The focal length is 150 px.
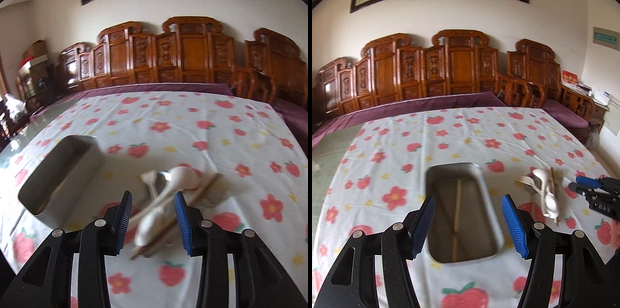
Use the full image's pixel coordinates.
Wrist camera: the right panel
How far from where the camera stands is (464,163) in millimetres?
332

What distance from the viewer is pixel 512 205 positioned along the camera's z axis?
102 mm

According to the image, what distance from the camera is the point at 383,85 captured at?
1.084 m

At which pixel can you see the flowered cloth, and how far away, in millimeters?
(445, 132), 530 millimeters

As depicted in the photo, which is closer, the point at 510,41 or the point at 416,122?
the point at 416,122

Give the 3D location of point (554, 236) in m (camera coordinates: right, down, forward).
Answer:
(0.053, 0.048, 0.065)

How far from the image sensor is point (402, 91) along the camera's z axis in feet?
3.772

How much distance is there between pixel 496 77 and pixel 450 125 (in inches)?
37.62

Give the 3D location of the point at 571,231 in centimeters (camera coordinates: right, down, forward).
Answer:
(24.6, 17.7, 23.9)

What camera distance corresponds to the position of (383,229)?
0.246m

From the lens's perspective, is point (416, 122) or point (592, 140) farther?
point (592, 140)

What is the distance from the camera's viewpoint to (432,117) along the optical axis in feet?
2.069

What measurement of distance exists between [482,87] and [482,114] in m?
0.748

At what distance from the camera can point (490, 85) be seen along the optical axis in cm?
127.0

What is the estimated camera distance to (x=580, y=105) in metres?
1.085

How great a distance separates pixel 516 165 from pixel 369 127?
65.7 cm

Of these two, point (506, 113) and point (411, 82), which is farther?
point (411, 82)

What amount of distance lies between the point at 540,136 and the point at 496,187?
33.9 centimetres

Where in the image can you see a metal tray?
(492, 227)
